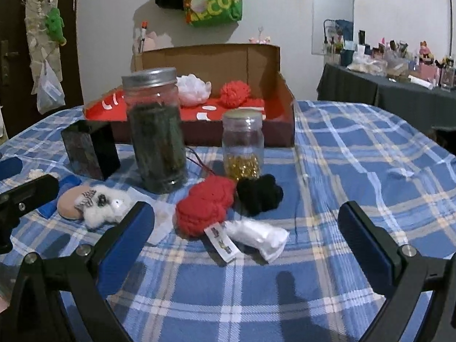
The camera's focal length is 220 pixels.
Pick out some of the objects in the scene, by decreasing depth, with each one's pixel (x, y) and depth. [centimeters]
- red cardboard box: [258, 66]; 52.0 cm
- red yarn ball: [233, 94]; 47.5 cm
- white tissue: [193, 91]; 46.8 cm
- black box: [90, 148]; 22.0 cm
- small glass jar: [243, 140]; 21.9 cm
- black pom-pom: [263, 194]; 19.7 cm
- red yarn ball: [220, 190]; 19.3 cm
- white tissue: [164, 212]; 19.0 cm
- tall glass jar: [151, 97]; 18.6 cm
- white plush toy: [100, 204]; 17.8 cm
- red yarn ball: [194, 214]; 16.8 cm
- white tissue: [270, 241]; 14.6 cm

